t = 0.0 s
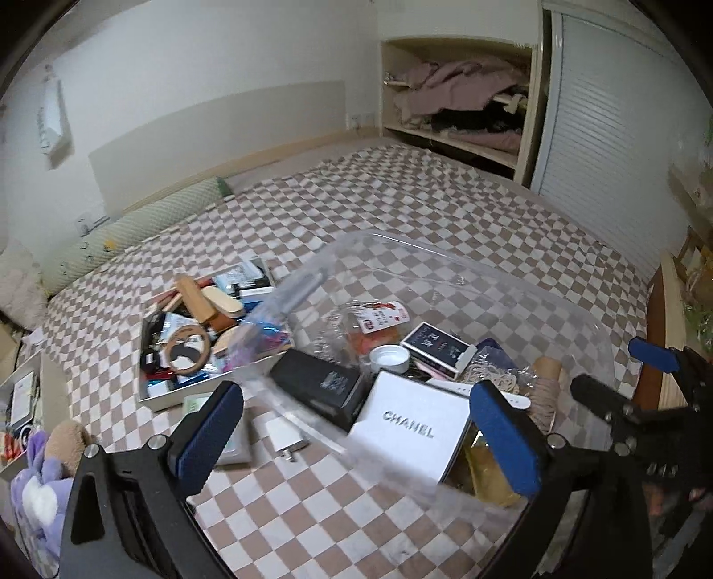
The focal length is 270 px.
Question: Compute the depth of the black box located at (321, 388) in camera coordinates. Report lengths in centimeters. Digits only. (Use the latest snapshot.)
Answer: 26.3

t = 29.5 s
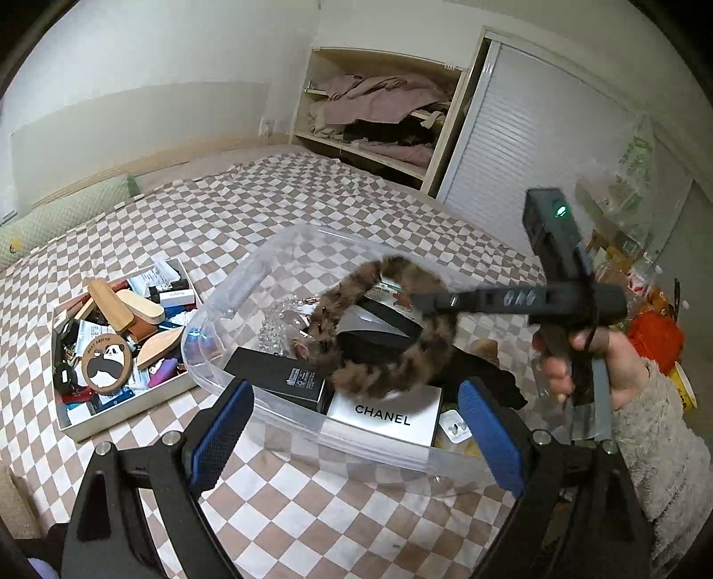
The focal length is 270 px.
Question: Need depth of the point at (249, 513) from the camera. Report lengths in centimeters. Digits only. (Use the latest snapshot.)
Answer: 24.0

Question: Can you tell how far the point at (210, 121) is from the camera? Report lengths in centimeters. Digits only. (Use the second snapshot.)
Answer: 85.4

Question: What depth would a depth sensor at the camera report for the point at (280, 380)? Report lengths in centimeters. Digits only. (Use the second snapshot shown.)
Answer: 23.8

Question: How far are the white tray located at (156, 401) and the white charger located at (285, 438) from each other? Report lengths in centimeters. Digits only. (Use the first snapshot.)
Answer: 24.7

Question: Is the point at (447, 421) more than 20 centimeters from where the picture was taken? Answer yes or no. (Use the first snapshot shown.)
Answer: Yes.

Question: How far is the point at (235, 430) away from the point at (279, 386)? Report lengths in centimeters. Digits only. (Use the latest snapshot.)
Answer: 14.3

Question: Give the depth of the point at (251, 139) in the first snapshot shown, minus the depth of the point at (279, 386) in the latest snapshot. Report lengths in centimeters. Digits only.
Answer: 71.4

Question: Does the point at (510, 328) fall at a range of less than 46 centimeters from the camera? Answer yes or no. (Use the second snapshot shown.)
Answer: No.

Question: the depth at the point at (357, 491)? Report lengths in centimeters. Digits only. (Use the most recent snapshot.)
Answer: 29.3

